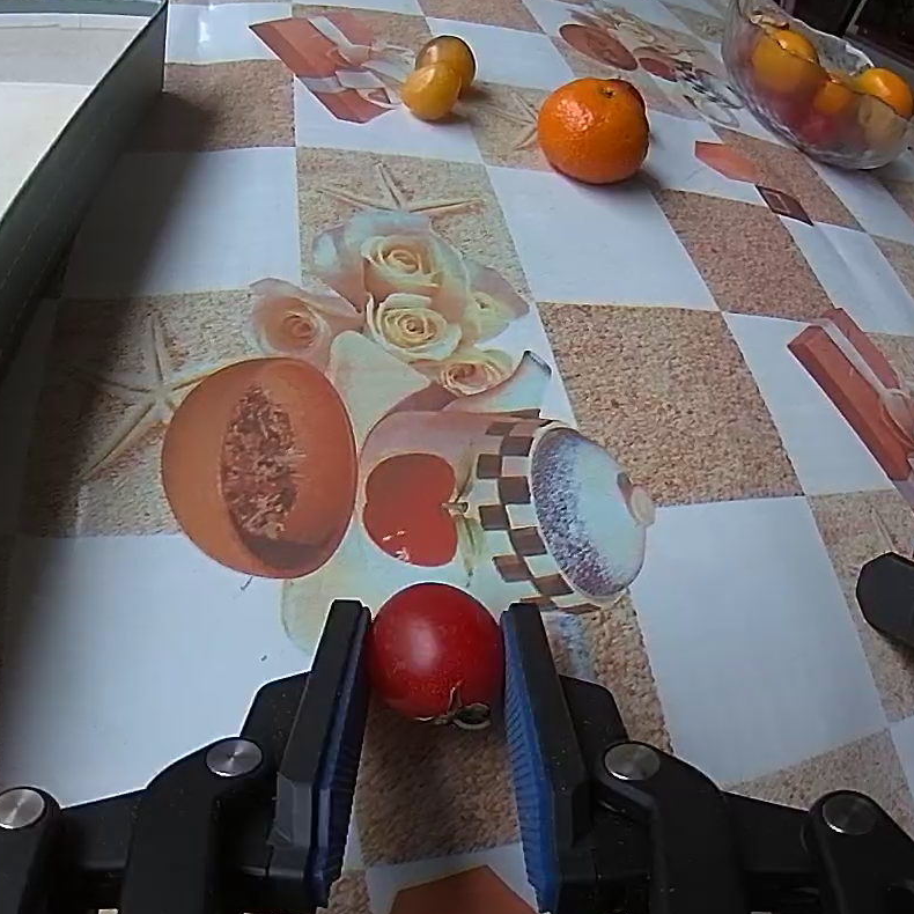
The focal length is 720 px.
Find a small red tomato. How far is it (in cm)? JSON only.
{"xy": [432, 650], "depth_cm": 11.0}
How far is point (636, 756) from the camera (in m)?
0.08
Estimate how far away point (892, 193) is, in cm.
32.6
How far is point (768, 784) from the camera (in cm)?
12.7
